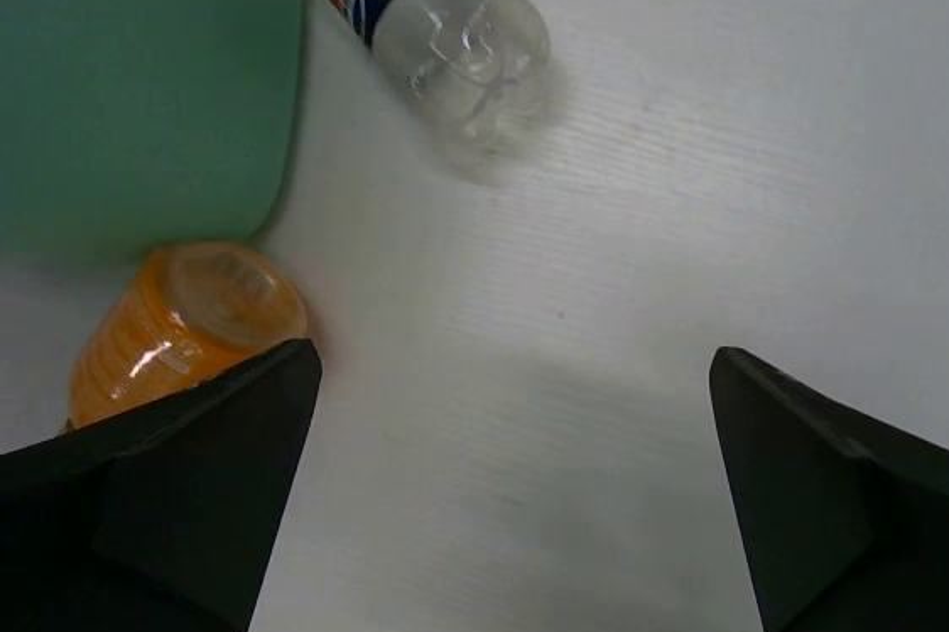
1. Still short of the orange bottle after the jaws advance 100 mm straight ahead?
no
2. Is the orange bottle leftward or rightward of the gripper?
left
